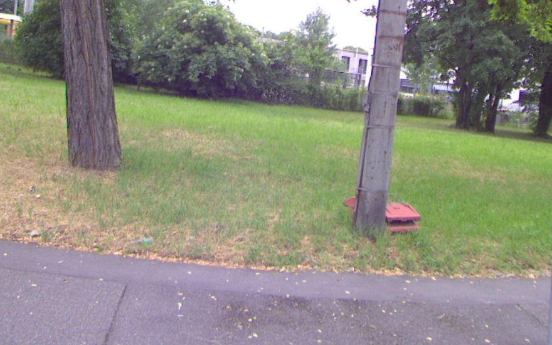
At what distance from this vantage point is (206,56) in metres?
23.3

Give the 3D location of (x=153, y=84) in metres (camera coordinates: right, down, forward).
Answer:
(-5.24, -3.64, 26.11)

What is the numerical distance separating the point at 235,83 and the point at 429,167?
60.8ft

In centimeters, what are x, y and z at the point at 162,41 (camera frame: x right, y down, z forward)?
(-457, -508, 2440)

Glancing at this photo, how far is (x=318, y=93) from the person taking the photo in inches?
1195

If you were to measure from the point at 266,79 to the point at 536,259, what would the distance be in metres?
22.2

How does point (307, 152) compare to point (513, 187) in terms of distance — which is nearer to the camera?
point (513, 187)

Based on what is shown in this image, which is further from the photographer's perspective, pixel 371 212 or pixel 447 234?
pixel 447 234

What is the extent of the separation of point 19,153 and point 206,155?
2753mm

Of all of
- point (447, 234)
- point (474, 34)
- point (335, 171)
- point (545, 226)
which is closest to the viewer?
point (447, 234)

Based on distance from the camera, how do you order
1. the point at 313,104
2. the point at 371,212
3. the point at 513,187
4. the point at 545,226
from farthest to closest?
the point at 313,104 > the point at 513,187 > the point at 545,226 > the point at 371,212

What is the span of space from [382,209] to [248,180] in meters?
2.43

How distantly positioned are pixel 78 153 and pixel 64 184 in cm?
74

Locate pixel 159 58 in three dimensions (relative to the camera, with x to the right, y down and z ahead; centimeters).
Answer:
(-468, -441, 2446)

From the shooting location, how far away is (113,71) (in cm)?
700

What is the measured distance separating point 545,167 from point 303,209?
30.4 feet

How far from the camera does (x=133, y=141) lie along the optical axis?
10088 millimetres

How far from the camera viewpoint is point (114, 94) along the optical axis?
706 cm

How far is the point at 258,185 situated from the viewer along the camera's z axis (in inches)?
301

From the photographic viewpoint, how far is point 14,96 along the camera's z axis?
14.4 m

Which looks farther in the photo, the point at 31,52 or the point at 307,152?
the point at 31,52

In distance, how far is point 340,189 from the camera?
25.8 feet

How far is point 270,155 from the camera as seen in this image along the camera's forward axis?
398 inches
